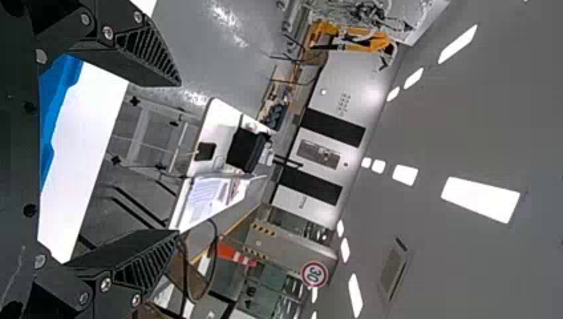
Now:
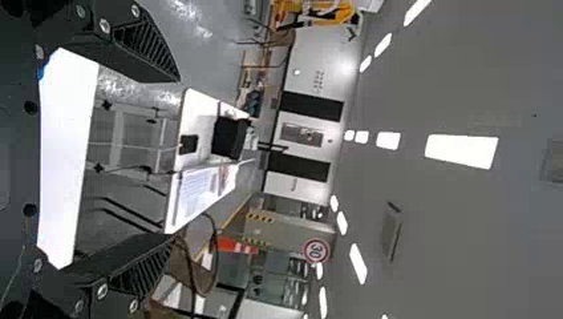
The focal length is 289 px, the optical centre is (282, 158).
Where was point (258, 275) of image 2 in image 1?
[252, 287]
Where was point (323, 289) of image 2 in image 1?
[315, 313]
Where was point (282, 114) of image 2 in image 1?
[302, 131]
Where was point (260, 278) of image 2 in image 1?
[254, 290]
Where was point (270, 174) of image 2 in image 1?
[280, 188]
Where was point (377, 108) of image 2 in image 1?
[399, 140]
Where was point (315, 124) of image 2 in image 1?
[334, 145]
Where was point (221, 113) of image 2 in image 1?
[241, 125]
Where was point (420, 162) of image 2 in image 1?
[435, 203]
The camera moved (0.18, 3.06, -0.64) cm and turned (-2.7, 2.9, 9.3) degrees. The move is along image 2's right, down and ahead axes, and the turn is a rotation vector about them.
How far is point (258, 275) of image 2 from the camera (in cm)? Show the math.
Match in image 1: (252, 287)
Lens distortion: small
Corrected for the turn = (252, 287) rotated by (2.7, -2.9, -9.3) degrees = (258, 276)
Parallax in y = 276 − 275 = 1 px, too small to triangulate
Depth by eye ≈ 997.7 cm
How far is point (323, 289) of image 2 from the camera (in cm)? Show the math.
Match in image 1: (315, 313)
Lens distortion: small
Corrected for the turn = (315, 313) rotated by (2.7, -2.9, -9.3) degrees = (322, 289)
Parallax in x = 322 − 323 = -1 px, too small to triangulate
Depth by eye ≈ 791.4 cm
